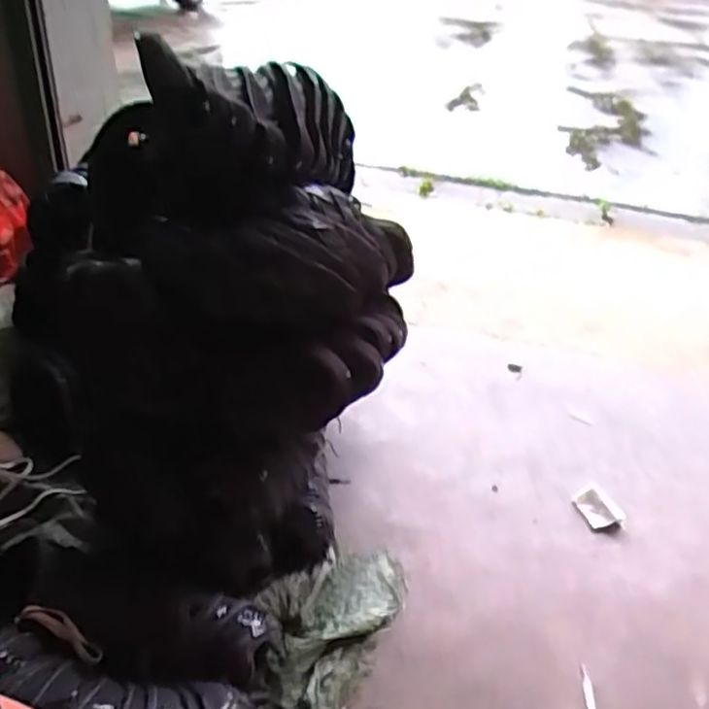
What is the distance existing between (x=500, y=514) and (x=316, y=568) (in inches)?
15.07

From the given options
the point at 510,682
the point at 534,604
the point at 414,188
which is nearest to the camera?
the point at 510,682

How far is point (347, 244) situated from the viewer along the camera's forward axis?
95.5 centimetres

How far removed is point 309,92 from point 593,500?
90.0cm

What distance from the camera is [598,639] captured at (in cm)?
106.7

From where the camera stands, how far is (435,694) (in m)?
0.965

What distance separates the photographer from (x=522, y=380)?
160.8cm

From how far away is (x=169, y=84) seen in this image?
2.713 feet

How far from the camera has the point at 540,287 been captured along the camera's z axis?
1958 millimetres

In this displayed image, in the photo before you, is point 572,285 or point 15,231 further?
point 572,285

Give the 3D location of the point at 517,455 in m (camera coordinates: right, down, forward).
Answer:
(0.335, 0.209, 1.376)

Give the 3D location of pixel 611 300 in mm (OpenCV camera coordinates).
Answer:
(777, -163, 2020)

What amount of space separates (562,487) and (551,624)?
12.61 inches

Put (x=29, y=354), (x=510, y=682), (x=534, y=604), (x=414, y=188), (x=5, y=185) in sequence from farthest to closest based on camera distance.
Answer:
(x=414, y=188) > (x=5, y=185) > (x=29, y=354) > (x=534, y=604) > (x=510, y=682)

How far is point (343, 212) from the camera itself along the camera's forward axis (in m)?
0.999

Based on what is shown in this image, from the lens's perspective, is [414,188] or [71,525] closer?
[71,525]

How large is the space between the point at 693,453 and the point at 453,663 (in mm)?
789

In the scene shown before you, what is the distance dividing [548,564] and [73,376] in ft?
2.967

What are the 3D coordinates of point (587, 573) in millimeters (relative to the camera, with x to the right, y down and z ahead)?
(409, 385, 1176)

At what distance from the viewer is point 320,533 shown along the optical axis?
1071 millimetres

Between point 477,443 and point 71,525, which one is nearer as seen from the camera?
point 71,525

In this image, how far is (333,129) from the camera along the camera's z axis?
954 mm

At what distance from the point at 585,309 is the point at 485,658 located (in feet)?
3.901
